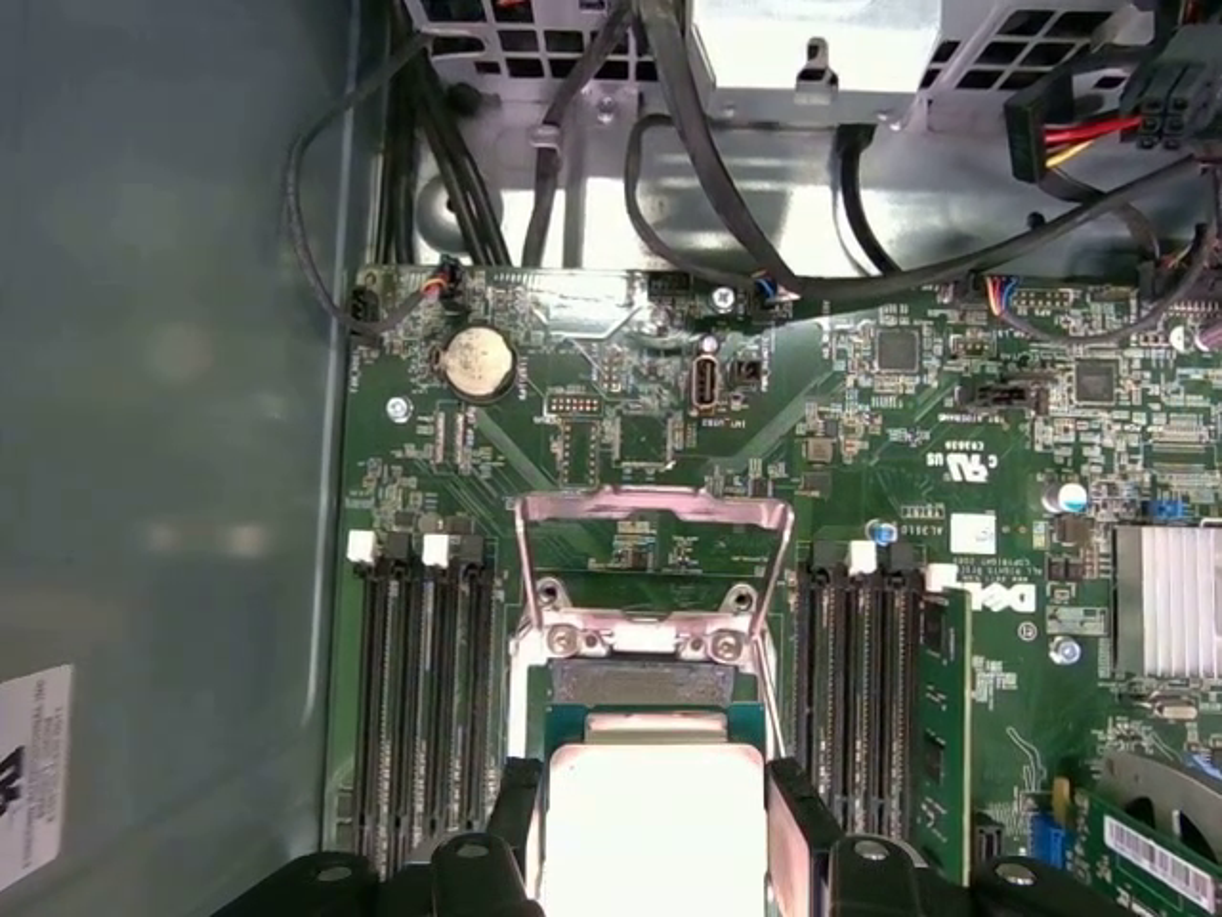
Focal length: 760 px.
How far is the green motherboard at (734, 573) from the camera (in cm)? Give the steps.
Physical size ~ 22.4 cm
Endpoints: (340, 567), (1115, 580)
Size in the image = sqrt((1115 - 340)**2 + (580 - 567)**2) = 775 px
Depth = focal length * physical size / size in the image = 760 * 22.4 / 775 = 22.0 cm
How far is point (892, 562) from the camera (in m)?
0.200
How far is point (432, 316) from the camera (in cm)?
22.6
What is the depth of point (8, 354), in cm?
9.9
